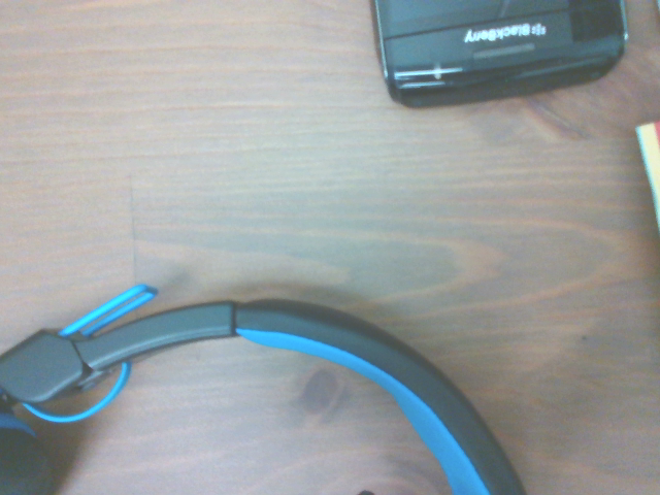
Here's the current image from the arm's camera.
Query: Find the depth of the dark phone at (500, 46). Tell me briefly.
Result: Close to 15.2 centimetres.
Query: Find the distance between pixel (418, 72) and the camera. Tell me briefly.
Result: I'd say 15.4 centimetres.
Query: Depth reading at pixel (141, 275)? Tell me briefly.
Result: Roughly 17.3 centimetres from the viewpoint.
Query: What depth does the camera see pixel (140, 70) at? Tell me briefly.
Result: 17.4 centimetres.
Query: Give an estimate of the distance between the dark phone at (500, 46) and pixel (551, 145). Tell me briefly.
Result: Roughly 2.9 centimetres.
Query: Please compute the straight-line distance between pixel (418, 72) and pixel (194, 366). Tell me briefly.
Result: Close to 9.7 centimetres.
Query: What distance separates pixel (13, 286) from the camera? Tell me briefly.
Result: Pixel (13, 286) sits about 17.7 centimetres away.
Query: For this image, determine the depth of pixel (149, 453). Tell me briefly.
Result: Somewhere near 17.2 centimetres.
